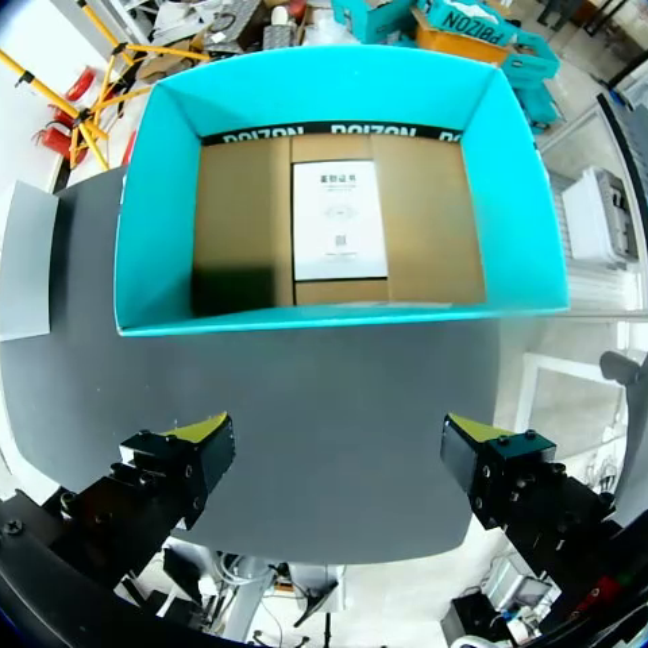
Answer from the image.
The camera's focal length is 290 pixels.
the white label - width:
11.2 cm
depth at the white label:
34.6 cm
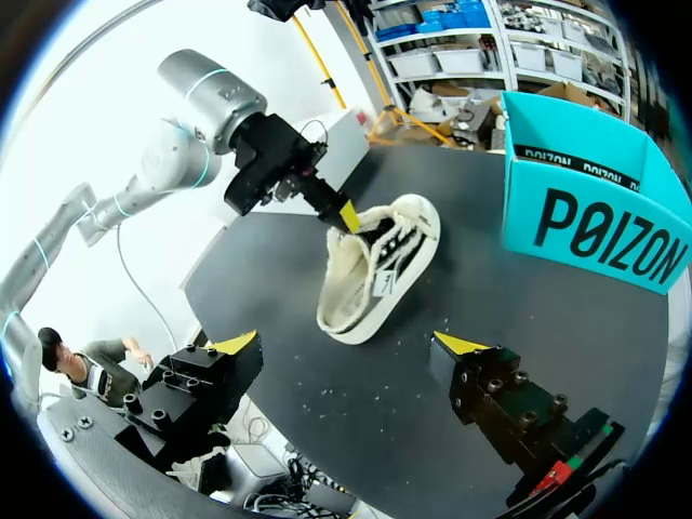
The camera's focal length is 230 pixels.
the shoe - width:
13.6 cm
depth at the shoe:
26.2 cm
